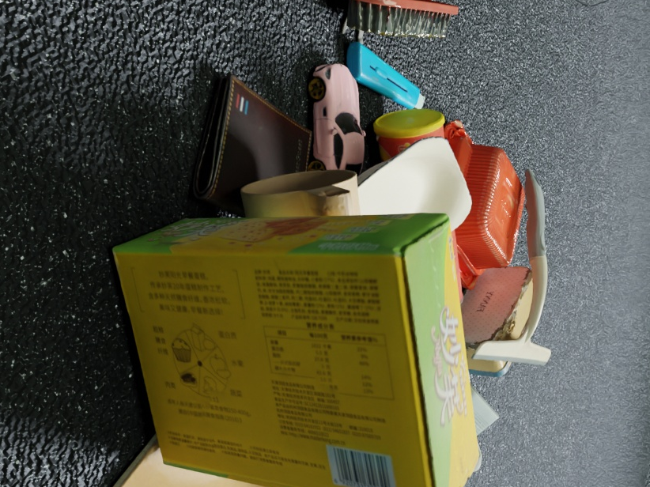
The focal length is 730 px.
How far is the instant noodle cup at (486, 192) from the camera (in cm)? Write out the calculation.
Edges: (451, 121), (469, 287)
Actual size ≈ 20.8 cm
Apparent size = √((469 − 451)² + (287 − 121)²) = 167 px
Distance = focal length × actual size ÷ apparent size = 730 × 20.8 ÷ 167 = 90.9 cm
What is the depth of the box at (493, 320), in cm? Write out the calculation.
Edges: (497, 268), (497, 376)
Actual size ≈ 14.3 cm
Apparent size = 376 − 268 = 108 px
Distance = focal length × actual size ÷ apparent size = 730 × 14.3 ÷ 108 = 96.7 cm
